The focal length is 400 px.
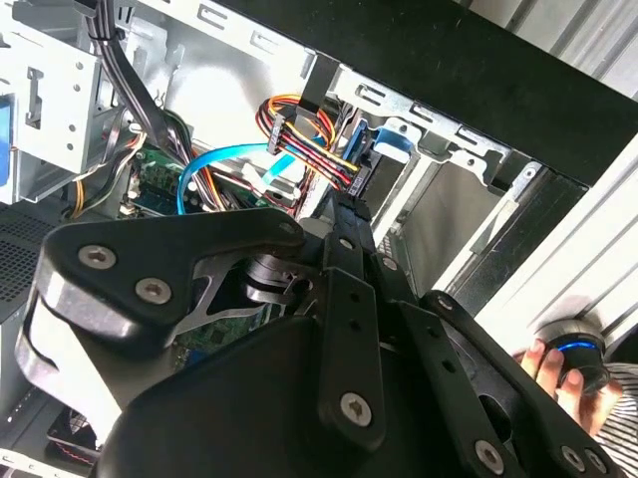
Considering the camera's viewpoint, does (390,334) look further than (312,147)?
No

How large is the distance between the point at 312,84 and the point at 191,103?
0.701 ft

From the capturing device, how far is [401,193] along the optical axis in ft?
0.653

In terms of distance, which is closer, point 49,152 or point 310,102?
point 310,102

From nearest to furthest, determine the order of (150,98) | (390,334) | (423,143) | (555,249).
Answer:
(390,334), (423,143), (150,98), (555,249)

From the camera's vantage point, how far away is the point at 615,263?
15.17 inches

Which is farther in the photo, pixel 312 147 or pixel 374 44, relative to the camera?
pixel 312 147

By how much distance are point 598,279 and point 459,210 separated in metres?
0.234

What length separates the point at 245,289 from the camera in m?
0.107

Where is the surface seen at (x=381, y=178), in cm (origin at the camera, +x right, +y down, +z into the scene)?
(3.2, -2.9, 19.8)

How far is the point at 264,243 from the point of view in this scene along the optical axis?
102 mm

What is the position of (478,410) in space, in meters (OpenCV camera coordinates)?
(0.031, 0.033, 0.075)

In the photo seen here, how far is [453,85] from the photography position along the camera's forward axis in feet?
0.502

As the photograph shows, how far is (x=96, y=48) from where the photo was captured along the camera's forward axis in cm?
19.4

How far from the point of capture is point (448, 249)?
0.872 ft

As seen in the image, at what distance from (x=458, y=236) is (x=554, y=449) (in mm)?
190

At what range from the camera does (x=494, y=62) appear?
5.83 inches

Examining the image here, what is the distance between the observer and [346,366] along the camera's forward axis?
7.1 cm

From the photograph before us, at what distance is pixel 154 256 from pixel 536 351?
0.454m

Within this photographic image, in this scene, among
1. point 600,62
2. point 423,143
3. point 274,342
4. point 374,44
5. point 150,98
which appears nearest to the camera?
point 274,342

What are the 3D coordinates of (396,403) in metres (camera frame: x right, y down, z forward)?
(0.015, 0.033, 0.077)

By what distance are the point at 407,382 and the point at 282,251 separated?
46 millimetres

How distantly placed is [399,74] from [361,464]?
0.450ft
